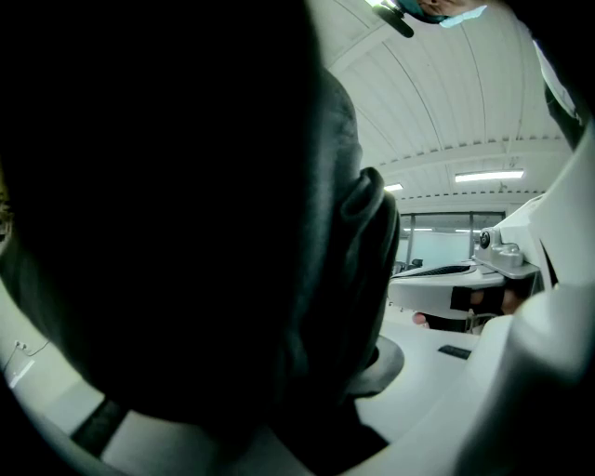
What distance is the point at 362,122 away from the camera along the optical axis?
59.70 inches

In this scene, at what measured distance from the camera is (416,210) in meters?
3.531

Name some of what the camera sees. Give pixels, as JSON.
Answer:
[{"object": "dark fabric", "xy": [187, 215]}]

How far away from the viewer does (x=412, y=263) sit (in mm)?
3180

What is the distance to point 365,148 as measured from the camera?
2040mm

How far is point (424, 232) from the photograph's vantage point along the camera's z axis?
134.41 inches

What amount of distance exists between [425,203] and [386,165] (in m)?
2.305

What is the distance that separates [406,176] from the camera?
8.260 ft

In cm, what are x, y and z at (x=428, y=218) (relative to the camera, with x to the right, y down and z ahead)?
(399.4, -64.9, 336.0)

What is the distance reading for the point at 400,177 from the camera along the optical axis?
2.635 meters

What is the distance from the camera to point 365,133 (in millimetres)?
1704

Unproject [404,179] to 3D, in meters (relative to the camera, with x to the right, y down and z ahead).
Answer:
(2.508, -1.389, 2.671)
